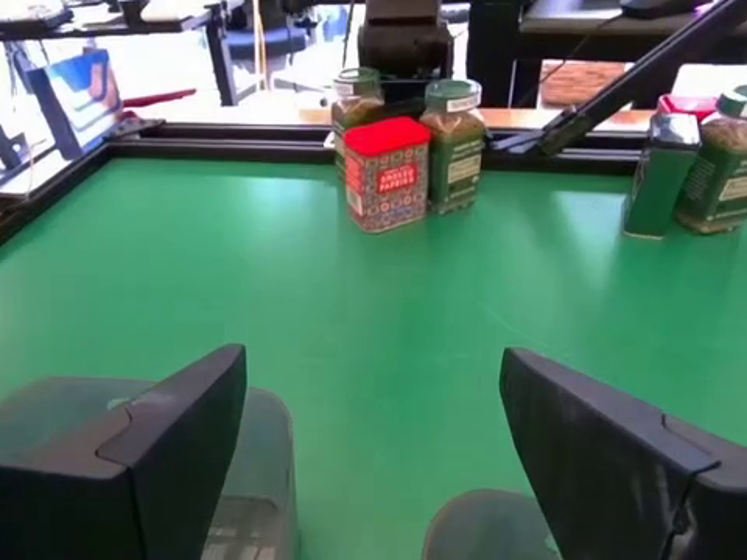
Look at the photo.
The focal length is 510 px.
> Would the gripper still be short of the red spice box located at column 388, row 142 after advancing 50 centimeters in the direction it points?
No.
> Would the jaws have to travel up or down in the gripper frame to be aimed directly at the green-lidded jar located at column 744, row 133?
Up.
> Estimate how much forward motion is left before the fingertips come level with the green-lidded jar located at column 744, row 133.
About 27.4 centimeters.
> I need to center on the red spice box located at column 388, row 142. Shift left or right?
Right.
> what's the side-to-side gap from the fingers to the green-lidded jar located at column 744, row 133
Right by 28.4 centimeters.
